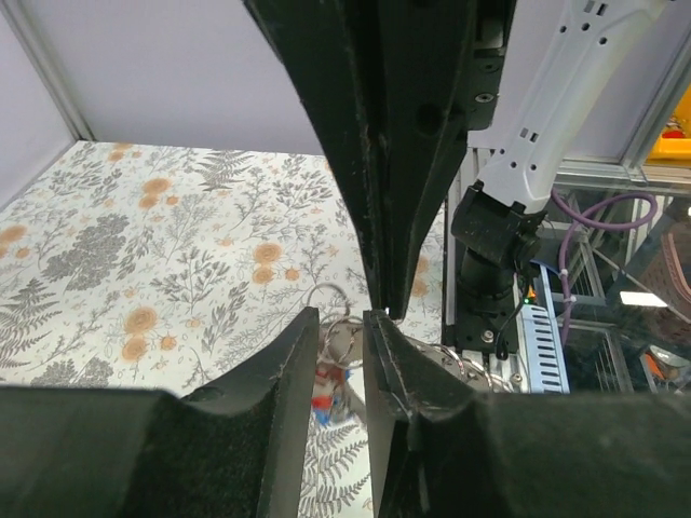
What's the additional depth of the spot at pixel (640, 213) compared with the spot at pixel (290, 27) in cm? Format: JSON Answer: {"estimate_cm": 52.6}
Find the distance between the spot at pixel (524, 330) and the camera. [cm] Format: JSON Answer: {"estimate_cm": 49.1}
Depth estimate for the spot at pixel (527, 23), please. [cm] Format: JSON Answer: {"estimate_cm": 59.4}
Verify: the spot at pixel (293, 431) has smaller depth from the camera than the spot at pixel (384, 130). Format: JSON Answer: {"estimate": true}
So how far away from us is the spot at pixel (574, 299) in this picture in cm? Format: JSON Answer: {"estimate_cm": 50.9}
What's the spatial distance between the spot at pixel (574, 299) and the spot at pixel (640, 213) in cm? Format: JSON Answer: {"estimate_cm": 23.4}
